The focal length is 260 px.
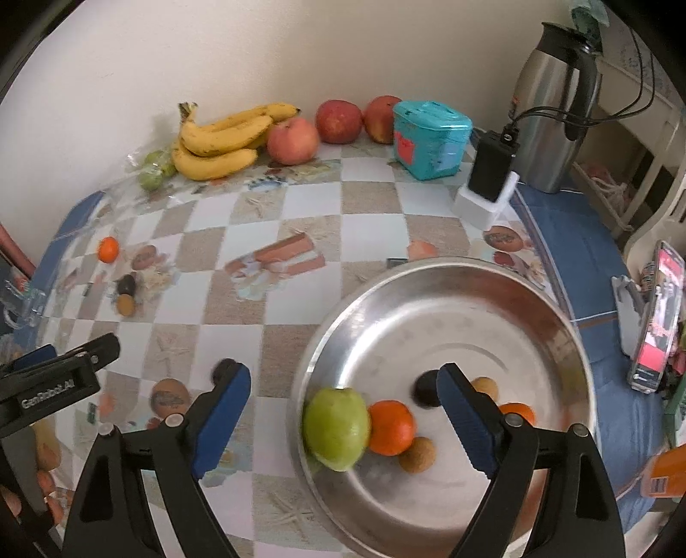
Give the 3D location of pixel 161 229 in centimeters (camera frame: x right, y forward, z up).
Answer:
(-25.0, 29.5, 9.1)

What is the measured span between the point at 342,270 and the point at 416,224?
0.096 meters

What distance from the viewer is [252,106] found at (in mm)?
361

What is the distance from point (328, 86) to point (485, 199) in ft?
1.055

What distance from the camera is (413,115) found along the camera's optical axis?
23.6 cm

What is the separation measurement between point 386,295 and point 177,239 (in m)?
0.265

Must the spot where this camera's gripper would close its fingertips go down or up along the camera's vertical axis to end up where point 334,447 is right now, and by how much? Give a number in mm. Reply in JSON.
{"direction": "down", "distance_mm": 47}

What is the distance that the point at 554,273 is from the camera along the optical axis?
21.8cm

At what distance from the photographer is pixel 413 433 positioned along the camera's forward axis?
14.2cm

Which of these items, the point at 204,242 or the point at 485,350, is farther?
the point at 204,242

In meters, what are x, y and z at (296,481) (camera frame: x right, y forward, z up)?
(-0.033, 0.152, -0.133)

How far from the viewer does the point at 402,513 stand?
133 millimetres

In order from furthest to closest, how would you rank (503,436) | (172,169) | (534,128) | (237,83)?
1. (172,169)
2. (237,83)
3. (534,128)
4. (503,436)

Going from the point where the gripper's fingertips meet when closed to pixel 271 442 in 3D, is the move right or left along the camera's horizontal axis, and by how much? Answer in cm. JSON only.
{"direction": "left", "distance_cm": 5.3}

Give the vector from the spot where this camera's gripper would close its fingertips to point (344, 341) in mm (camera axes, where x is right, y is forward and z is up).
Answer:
(1, 56, 4)

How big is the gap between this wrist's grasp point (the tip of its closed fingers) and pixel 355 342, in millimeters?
64

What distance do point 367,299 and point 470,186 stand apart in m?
0.175

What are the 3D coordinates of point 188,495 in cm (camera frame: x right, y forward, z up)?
(-3.6, 4.0, -4.7)

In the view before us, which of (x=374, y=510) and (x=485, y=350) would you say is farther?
(x=485, y=350)

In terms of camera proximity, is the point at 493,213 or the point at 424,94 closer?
the point at 493,213

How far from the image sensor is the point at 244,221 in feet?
0.919

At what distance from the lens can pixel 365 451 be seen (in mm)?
159

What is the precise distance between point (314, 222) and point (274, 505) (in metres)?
0.262

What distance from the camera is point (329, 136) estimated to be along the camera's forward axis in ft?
1.108

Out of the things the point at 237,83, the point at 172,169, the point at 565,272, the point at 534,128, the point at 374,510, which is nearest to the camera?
the point at 374,510

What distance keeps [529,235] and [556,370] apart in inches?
6.41

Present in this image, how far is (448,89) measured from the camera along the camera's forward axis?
0.326m
